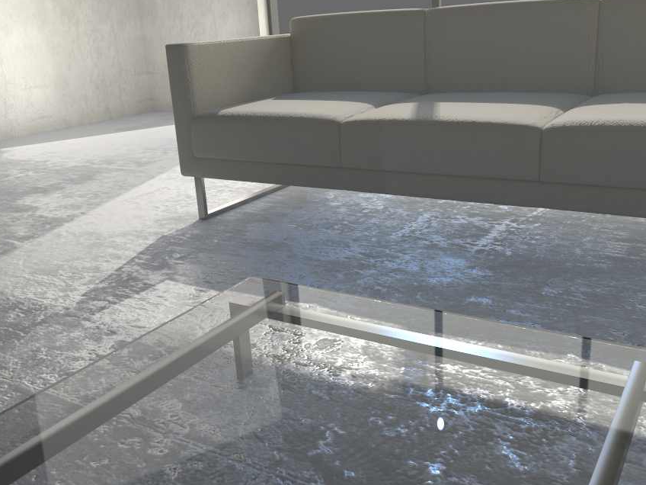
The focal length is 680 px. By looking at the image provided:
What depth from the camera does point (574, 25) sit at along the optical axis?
207 cm

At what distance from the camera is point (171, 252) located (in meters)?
2.02

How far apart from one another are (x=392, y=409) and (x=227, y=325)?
1.15 ft

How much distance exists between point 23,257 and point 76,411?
54.2 inches

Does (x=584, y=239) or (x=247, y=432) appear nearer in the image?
(x=247, y=432)

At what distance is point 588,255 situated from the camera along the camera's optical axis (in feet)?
5.89

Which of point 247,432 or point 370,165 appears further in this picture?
point 370,165

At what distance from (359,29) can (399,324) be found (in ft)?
5.53

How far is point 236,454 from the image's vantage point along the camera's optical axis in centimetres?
74

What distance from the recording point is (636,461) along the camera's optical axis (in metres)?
0.69

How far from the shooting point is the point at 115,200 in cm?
270

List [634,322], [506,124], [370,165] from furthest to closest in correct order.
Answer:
1. [370,165]
2. [506,124]
3. [634,322]

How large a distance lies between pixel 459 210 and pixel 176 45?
3.53 feet

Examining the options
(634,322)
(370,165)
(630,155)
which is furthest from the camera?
(370,165)

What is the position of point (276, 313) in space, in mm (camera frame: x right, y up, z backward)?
(-76, -115, -1090)

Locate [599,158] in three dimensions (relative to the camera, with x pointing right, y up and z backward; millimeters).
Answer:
(643, 194, -1571)

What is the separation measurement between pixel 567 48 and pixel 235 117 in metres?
1.06

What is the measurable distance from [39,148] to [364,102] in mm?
2674

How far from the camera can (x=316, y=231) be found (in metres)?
2.14

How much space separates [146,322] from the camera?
1548 mm

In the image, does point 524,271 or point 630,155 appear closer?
point 630,155

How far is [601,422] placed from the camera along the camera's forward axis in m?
0.76

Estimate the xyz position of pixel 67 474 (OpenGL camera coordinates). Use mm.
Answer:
(-273, -248, -723)
